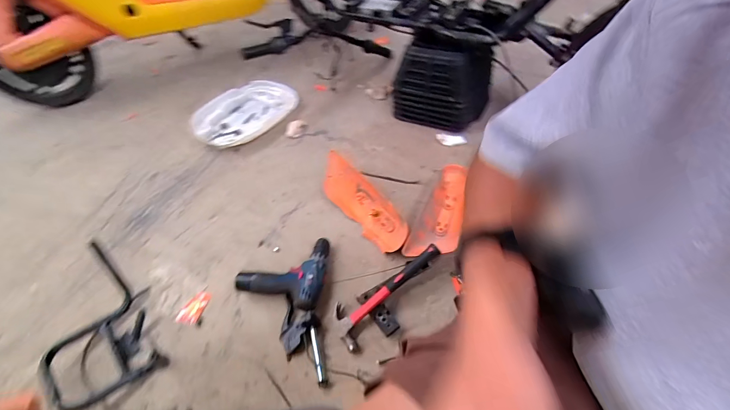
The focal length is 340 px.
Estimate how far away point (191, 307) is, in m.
0.788
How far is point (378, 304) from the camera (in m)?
0.715
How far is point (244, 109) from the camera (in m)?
1.183
